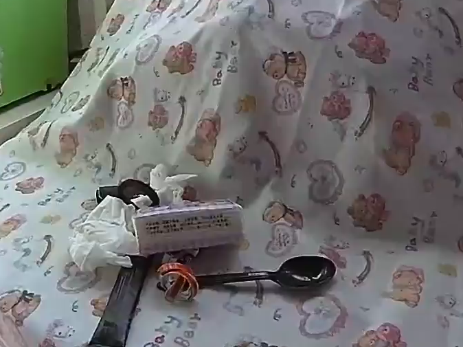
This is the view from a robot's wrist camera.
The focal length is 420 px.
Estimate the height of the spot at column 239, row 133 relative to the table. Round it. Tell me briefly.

It's 6 centimetres up.

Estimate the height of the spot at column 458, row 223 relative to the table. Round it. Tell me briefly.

Its height is 2 centimetres.

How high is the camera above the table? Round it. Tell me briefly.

The camera is at 19 centimetres.

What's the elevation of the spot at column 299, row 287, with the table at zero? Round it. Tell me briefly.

Its height is 0 centimetres.

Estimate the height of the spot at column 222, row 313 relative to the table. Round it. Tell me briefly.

Its height is 0 centimetres.

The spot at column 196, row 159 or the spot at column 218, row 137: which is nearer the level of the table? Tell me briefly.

It's the spot at column 196, row 159.

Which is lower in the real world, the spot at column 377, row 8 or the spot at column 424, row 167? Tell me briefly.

It's the spot at column 424, row 167.

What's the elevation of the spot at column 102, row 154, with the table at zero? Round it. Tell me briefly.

Its height is 2 centimetres.

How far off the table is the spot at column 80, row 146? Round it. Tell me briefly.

Its height is 2 centimetres.

